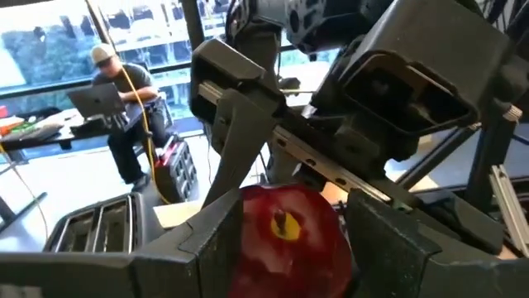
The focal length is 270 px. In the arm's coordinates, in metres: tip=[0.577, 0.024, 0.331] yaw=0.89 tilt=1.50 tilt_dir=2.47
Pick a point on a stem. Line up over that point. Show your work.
Stem: pixel (281, 221)
Spot straight below the gripper: (292, 206)
Offset right in the picture ≈ -0.005 m
Offset up in the picture ≈ -0.007 m
Picture right, in the arm's axes = (cos(yaw), sin(yaw)) = (cos(0.89), sin(0.89)) = (0.629, 0.777)
Picture up, in the arm's axes = (-sin(yaw), cos(yaw)) = (-0.777, 0.629)
Move = offset right × picture right + offset up × picture up = -0.005 × (0.629, 0.777) + (-0.007) × (-0.777, 0.629) = (0.002, -0.008) m
Goal = tip + move = (0.577, 0.024) + (0.002, -0.008) = (0.579, 0.016) m
Distance to move = √(0.002² + (-0.008)²) = 0.008 m
Lined up already (within 0.02 m)? 0.008 < 0.02, so yes
